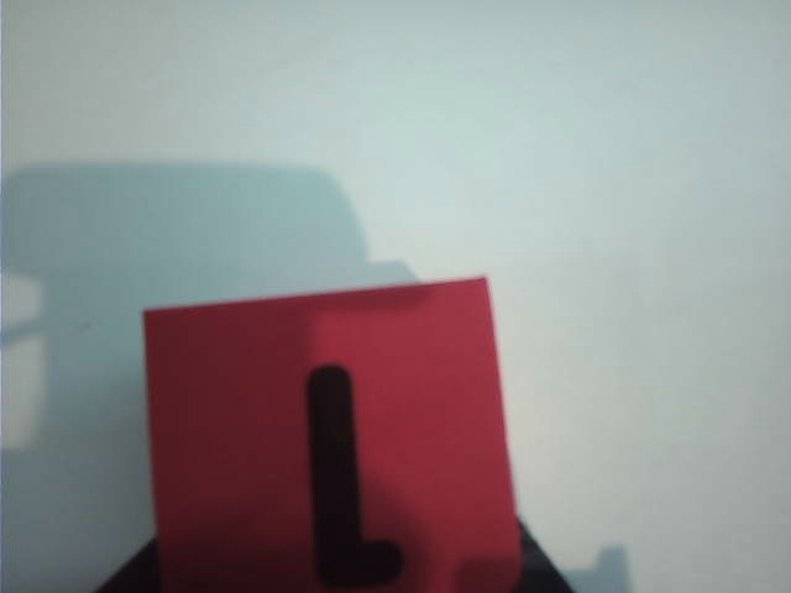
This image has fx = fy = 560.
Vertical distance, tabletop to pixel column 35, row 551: 0 cm
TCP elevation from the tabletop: 4 cm
